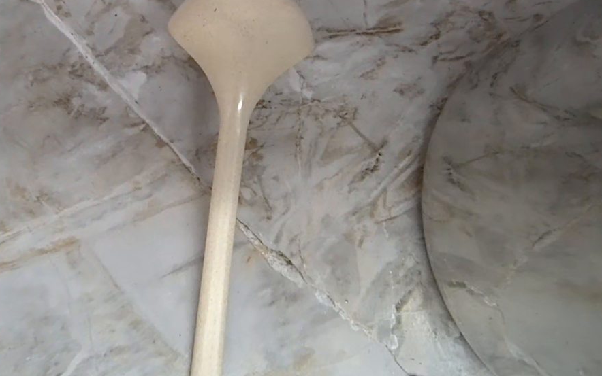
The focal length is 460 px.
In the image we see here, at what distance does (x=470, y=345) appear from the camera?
12.64 inches

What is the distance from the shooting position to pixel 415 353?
31.9 cm

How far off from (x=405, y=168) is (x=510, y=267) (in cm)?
9.0

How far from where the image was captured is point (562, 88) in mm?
233

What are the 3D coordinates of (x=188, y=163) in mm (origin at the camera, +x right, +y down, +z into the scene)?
(-73, -14, 288)

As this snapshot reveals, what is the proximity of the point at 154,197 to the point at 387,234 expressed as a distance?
0.15 metres

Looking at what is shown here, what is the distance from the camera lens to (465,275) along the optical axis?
29.0cm

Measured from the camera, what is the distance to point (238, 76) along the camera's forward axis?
24.4cm

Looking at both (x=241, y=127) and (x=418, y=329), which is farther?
(x=418, y=329)

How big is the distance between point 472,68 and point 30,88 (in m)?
0.29

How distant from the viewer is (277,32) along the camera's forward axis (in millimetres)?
249

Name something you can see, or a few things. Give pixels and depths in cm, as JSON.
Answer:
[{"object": "pot", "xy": [558, 181], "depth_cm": 22.5}, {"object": "ladle", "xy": [223, 217], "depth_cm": 26.2}]

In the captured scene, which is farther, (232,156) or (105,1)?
(105,1)

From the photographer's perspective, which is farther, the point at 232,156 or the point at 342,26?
the point at 342,26

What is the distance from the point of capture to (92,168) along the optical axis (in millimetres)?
270

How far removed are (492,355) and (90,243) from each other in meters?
0.24

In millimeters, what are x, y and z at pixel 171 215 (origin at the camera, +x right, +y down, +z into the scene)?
(-83, 17, 283)

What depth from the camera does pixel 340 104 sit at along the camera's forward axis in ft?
1.05
